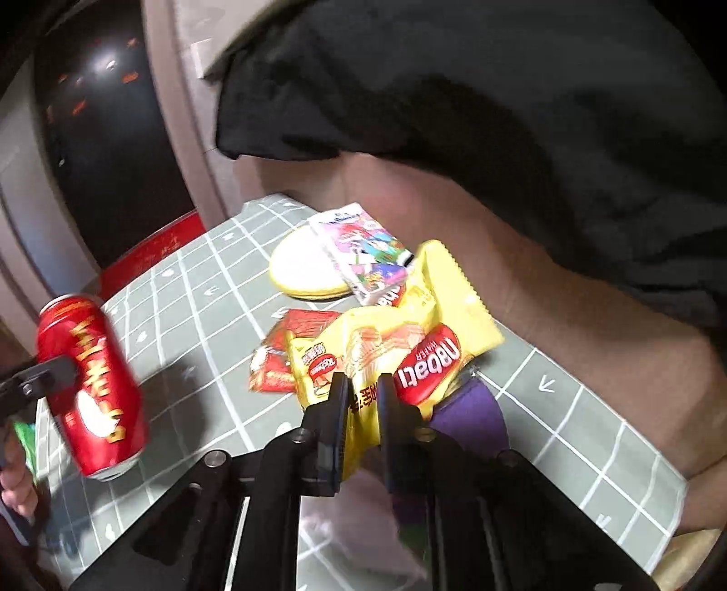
The distance from the brown sofa at (568, 319) to point (366, 435) is 144 mm.
In camera coordinates, the yellow Nabati wafer wrapper at (399, 346) has a depth of 124 mm.
The direct distance between the yellow Nabati wafer wrapper at (399, 346) and the colourful tissue pack at (363, 249) works out to 114 mm.
From where the picture was taken, point (400, 394) is about 116 mm away.
